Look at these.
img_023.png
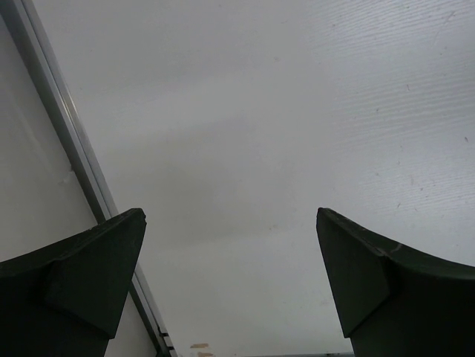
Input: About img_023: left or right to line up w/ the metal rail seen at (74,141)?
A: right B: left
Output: B
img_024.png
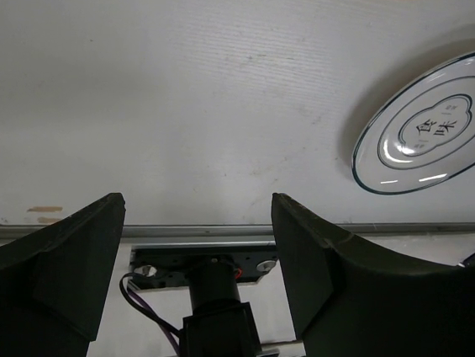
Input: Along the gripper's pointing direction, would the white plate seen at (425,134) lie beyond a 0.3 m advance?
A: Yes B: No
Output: B
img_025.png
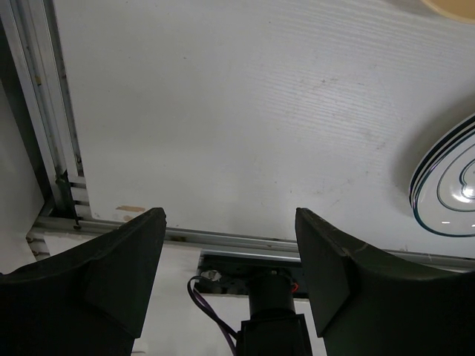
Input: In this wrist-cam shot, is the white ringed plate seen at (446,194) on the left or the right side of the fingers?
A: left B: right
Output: B
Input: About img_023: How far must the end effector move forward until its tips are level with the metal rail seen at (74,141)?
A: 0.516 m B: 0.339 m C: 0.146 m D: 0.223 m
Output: D
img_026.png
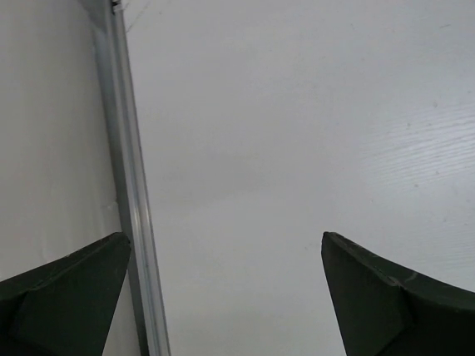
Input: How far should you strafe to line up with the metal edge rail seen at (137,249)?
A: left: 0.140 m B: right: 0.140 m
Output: A
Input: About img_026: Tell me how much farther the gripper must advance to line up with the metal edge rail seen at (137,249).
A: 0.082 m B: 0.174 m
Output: B
